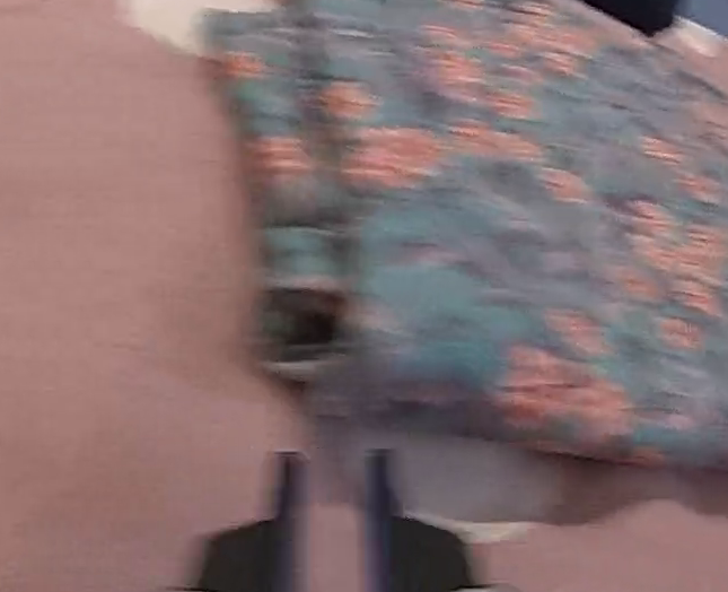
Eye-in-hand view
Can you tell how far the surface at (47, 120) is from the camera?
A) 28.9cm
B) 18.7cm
B)
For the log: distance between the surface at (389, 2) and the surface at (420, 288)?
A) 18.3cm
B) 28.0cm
A)
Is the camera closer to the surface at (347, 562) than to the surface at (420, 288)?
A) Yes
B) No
A)
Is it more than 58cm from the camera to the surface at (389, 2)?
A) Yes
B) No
B)
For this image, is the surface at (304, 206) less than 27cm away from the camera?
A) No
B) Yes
B)
